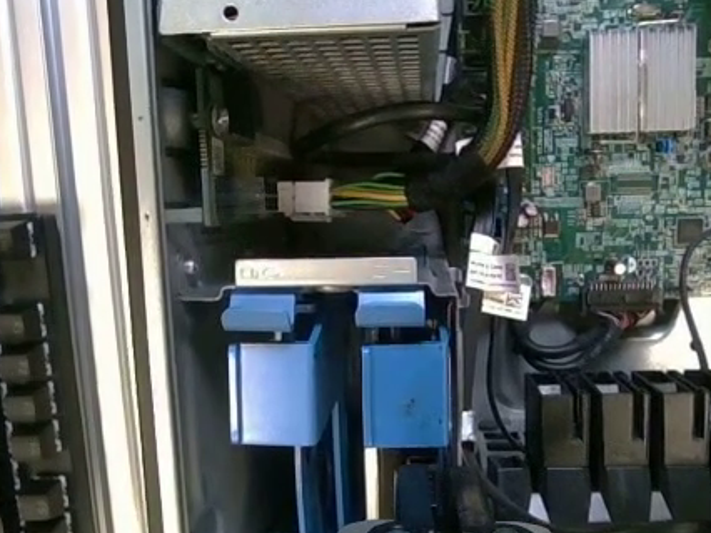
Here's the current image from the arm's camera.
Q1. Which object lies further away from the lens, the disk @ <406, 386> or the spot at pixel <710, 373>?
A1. the spot at pixel <710, 373>

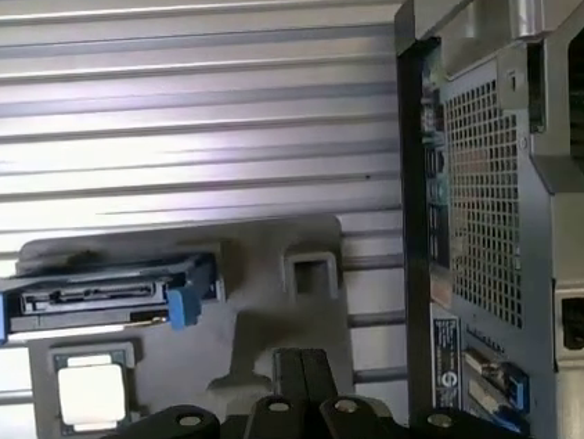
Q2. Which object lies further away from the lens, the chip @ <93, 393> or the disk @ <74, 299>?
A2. the chip

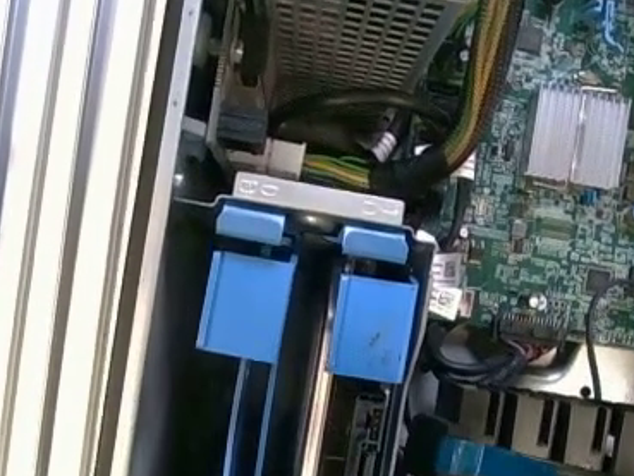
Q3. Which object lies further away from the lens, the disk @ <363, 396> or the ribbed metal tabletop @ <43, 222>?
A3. the ribbed metal tabletop

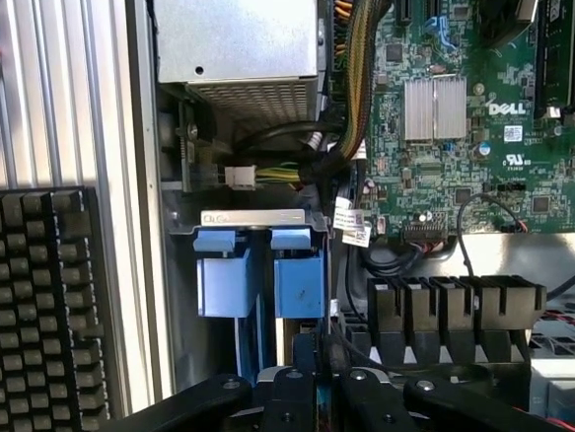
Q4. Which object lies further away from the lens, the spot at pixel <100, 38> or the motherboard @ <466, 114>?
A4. the spot at pixel <100, 38>

